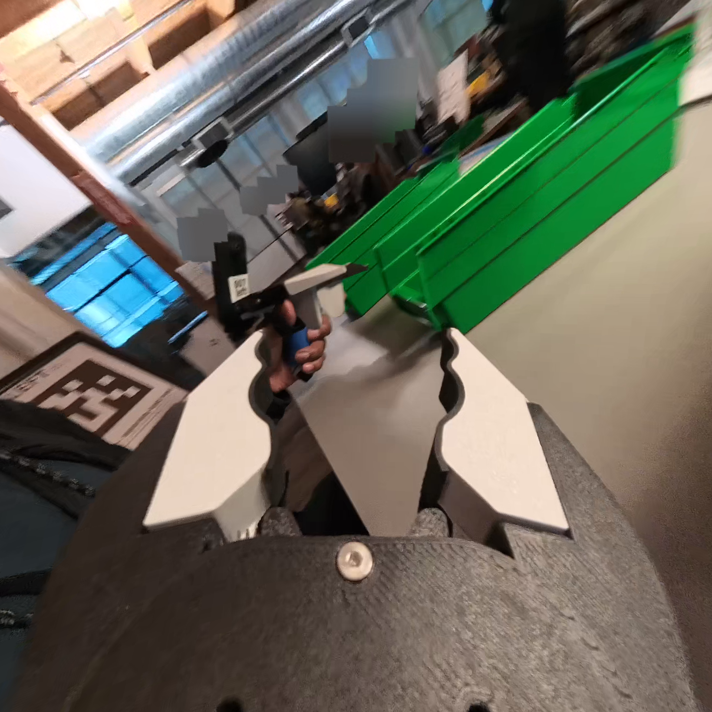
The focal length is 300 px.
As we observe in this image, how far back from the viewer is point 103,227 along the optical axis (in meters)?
4.646

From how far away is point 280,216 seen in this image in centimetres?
486.4

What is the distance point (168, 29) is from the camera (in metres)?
3.635

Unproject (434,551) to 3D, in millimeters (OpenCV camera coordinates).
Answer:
(14, 34, 52)

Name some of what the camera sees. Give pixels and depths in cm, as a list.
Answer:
- green bins [539, 231]: 26.3 cm
- square code marker [92, 393]: 61.0 cm

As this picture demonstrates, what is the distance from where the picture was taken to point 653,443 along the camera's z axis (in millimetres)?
150

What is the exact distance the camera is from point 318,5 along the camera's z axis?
4.146 metres

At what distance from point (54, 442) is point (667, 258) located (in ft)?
1.687

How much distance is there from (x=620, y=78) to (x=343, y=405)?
16.33 inches

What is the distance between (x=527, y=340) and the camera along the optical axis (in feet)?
0.803

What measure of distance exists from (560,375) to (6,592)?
350 millimetres

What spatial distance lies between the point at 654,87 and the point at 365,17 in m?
6.850

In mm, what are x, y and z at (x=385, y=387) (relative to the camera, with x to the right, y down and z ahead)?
(31, 33, 312)

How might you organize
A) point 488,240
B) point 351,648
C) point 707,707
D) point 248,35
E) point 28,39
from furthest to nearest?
point 248,35 → point 28,39 → point 488,240 → point 707,707 → point 351,648

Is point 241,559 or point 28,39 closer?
point 241,559

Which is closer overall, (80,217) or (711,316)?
(711,316)

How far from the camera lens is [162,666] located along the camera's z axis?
4.0 centimetres

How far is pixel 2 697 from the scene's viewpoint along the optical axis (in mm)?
133
